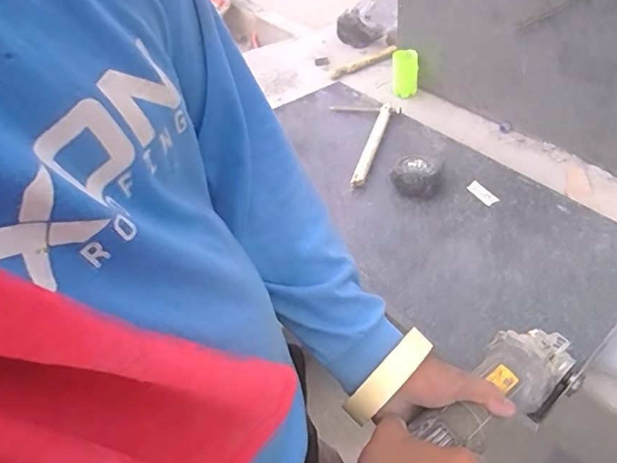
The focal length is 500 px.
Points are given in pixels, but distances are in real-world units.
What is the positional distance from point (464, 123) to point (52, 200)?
3.161 feet

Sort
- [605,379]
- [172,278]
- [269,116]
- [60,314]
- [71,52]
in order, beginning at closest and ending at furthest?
[60,314] → [71,52] → [172,278] → [269,116] → [605,379]

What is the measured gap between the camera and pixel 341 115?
1.01 meters

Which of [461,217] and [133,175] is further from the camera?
[461,217]

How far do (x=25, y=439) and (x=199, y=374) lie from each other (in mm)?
71

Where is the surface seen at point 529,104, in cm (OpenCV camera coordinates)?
(43.2, -24.9, 90.0)

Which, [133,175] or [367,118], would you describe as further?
[367,118]

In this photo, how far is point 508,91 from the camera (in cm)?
93.2

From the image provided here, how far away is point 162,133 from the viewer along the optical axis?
248 millimetres

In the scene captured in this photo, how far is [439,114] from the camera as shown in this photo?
1079 mm

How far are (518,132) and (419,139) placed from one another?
8.66 inches

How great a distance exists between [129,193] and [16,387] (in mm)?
91

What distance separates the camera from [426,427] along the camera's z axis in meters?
0.42

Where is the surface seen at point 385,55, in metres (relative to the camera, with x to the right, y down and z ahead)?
(0.205, -0.462, 1.265)

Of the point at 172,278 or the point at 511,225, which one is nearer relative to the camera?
the point at 172,278

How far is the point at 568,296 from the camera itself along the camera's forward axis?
1.994 ft

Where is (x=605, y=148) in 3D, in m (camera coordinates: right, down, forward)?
(0.534, -0.150, 0.810)

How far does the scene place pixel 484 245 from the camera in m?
0.70

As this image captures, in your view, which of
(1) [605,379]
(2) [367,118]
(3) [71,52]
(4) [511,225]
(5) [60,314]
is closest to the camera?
(5) [60,314]

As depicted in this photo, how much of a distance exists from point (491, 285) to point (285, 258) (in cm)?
35.2

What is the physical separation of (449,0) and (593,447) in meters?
0.84

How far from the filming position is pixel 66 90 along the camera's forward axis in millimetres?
203

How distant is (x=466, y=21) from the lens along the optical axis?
95.0cm
